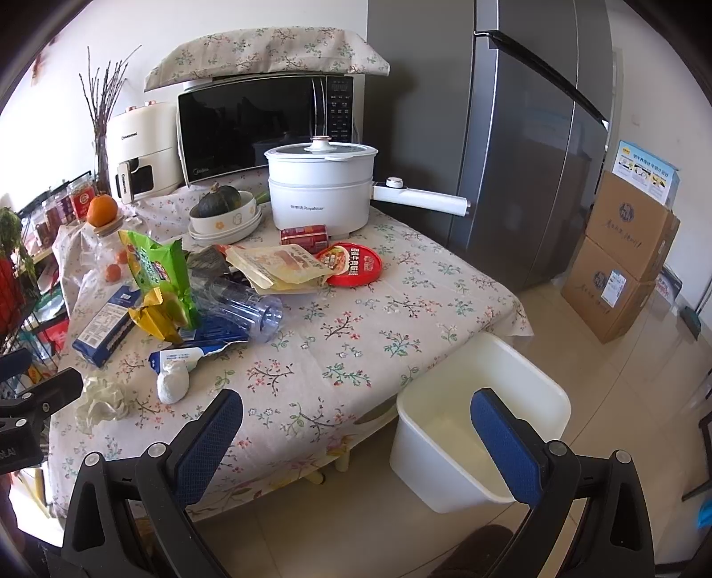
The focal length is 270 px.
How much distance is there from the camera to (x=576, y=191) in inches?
28.50

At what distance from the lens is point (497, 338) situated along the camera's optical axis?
16.28 inches

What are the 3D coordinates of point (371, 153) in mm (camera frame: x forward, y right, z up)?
(464, 27, 308)

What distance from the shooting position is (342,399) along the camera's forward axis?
0.27 metres

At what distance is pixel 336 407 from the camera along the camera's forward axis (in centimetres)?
26.9

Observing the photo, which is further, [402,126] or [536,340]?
[536,340]

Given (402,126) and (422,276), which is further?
(402,126)

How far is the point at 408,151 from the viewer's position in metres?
0.71

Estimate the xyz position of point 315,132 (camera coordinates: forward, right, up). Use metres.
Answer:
(0.593, -0.110, 0.469)

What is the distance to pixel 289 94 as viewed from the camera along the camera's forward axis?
0.50 metres

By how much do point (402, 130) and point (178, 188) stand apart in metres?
0.70

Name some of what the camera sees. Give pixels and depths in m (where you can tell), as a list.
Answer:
- empty white bin [447, 422]: 0.532 m
- squash [224, 208]: 0.486 m
- red lid [351, 264]: 0.451 m
- microwave [263, 124]: 0.530 m
- white electric pot [322, 187]: 0.458 m
- clear bottle [249, 303]

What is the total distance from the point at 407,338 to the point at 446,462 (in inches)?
6.37

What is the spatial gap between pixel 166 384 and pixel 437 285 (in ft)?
1.35

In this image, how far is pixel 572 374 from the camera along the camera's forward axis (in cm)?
66.4

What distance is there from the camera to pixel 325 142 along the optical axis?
0.48 metres

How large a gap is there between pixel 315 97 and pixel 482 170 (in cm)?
44.2

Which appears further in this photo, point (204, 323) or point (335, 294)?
point (335, 294)
